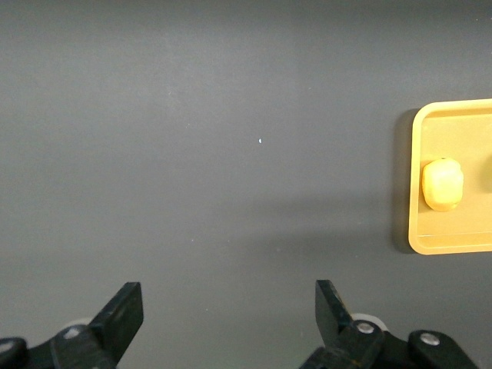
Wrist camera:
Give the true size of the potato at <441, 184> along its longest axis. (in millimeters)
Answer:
I'd put the potato at <441, 184> at 89 millimeters.
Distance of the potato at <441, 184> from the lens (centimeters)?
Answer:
About 48.4 centimeters.
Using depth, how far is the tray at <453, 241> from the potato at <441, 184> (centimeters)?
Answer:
~12.7 centimeters
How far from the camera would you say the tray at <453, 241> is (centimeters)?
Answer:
Roughly 53.5 centimeters from the viewpoint.
